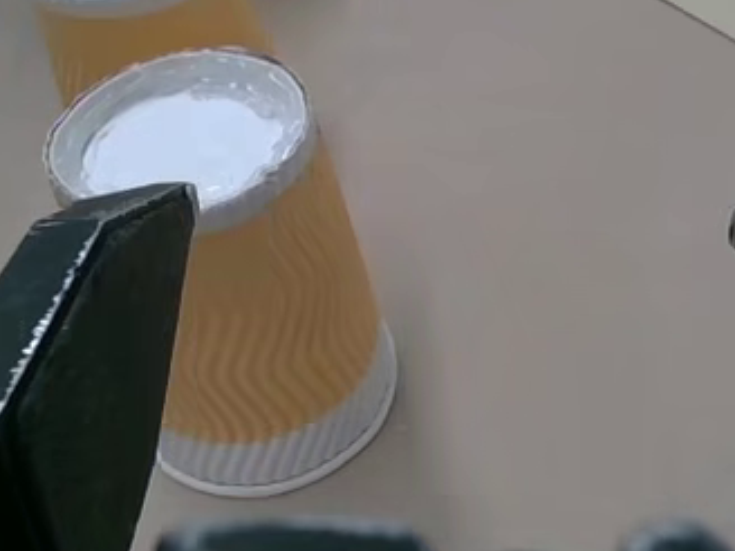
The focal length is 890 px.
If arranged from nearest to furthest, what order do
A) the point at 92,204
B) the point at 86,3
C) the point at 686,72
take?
1. the point at 92,204
2. the point at 86,3
3. the point at 686,72

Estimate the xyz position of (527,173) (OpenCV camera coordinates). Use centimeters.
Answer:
(5.3, -3.4, 28.8)

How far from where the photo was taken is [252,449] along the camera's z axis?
0.203m

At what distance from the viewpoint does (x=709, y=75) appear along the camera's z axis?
31.4 cm

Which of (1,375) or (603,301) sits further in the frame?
(603,301)

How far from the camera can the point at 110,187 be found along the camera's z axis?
16.7cm

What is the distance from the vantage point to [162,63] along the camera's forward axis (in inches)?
7.38

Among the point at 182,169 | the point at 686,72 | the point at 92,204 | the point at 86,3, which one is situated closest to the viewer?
the point at 92,204

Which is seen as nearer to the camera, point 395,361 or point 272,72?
point 272,72

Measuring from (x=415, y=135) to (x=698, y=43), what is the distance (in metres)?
0.119

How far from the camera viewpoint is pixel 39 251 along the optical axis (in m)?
0.073

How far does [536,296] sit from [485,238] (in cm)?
2.7

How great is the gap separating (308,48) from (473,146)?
91 millimetres

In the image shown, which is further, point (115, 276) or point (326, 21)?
point (326, 21)

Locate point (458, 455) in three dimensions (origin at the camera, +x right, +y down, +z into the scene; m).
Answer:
(0.023, 0.044, 0.225)

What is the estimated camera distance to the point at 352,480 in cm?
22.4

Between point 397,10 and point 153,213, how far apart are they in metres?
0.296

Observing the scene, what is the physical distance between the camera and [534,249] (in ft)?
0.868

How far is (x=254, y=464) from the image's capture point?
8.17 inches

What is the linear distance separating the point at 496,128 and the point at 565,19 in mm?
76

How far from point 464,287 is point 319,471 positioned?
0.231 feet

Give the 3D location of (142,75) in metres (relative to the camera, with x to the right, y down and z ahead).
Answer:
(-0.048, -0.043, 0.186)

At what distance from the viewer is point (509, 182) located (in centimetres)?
28.5
